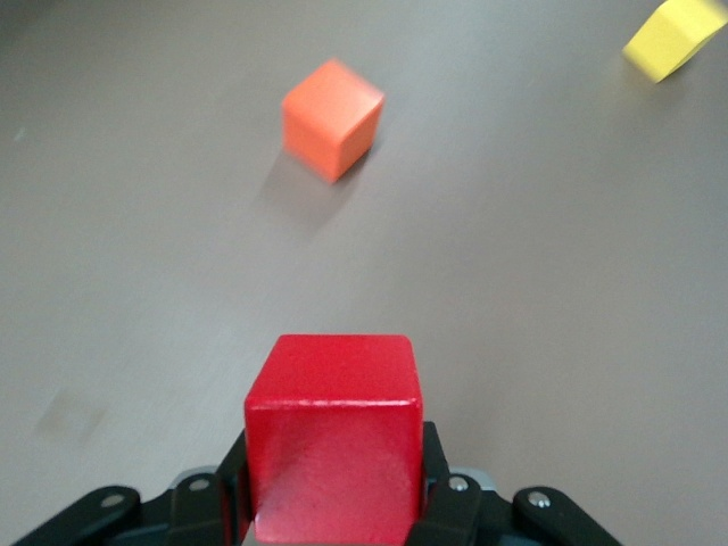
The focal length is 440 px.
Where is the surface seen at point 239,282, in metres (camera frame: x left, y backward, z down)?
(0.083, -0.285, 0.003)

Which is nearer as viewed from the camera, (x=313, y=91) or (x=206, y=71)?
(x=313, y=91)

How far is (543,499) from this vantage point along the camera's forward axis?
0.341 feet

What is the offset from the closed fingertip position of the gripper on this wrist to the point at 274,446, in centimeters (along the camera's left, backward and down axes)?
(1.6, 4.1, -1.5)

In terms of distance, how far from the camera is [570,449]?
0.28 metres

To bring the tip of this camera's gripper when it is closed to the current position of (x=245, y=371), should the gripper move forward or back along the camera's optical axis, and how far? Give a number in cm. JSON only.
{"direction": "forward", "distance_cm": 10.3}

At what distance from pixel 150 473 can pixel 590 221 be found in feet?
1.16

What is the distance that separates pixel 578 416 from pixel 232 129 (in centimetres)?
31.6

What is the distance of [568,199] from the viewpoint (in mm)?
354

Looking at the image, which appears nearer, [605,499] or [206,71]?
[605,499]

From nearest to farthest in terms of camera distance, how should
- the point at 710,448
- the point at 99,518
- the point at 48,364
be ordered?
the point at 99,518
the point at 48,364
the point at 710,448

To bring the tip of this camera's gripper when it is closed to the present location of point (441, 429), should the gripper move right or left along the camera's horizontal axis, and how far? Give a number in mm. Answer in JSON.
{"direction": "right", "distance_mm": 57}

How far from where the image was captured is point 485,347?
0.980 feet

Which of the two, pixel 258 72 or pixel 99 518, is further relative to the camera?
pixel 258 72

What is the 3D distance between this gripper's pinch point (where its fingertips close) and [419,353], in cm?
13.4

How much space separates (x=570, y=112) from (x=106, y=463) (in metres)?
0.43

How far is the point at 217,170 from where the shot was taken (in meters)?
0.31

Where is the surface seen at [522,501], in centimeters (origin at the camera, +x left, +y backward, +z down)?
(-3.7, -10.5, 5.4)

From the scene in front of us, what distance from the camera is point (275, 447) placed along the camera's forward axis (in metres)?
0.12

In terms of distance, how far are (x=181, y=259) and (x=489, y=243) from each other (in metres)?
0.21

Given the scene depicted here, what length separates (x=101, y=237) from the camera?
28.0cm

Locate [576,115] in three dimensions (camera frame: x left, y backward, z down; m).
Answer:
(-0.185, -0.387, -0.144)

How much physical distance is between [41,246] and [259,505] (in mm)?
239

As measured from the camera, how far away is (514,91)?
1.262 ft

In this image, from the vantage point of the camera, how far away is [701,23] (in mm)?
387

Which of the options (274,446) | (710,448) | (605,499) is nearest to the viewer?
(274,446)

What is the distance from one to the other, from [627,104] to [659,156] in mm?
58
